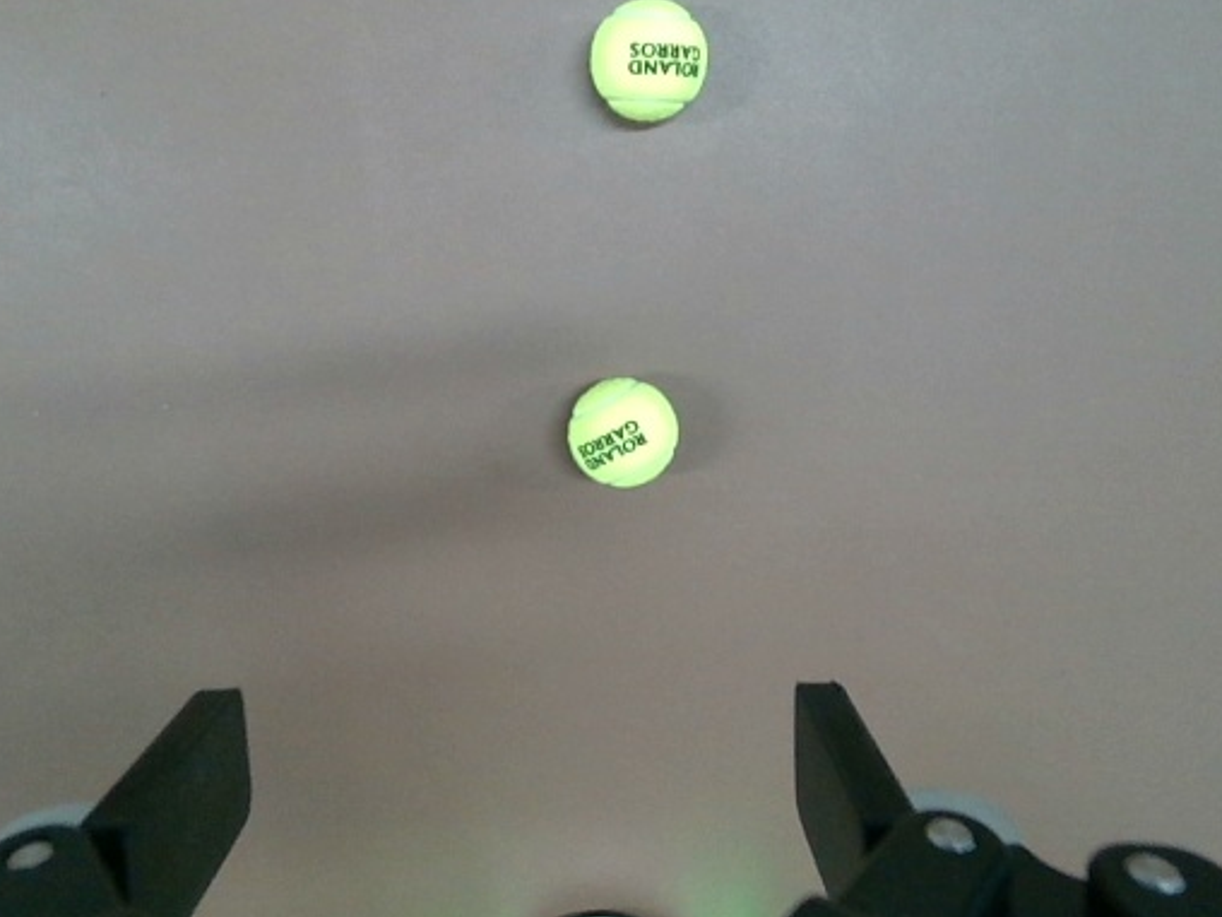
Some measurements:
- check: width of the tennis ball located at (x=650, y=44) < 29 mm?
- No
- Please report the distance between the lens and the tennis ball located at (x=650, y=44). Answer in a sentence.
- The range from the camera to the tennis ball located at (x=650, y=44) is 513 mm.
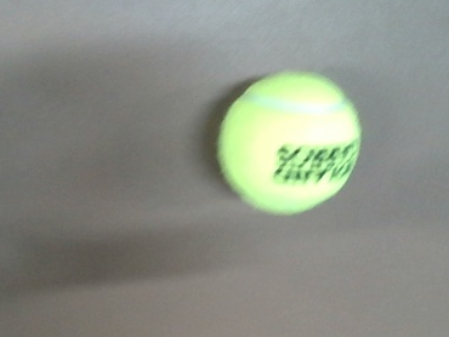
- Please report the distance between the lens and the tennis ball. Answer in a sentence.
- The range from the camera to the tennis ball is 208 mm.
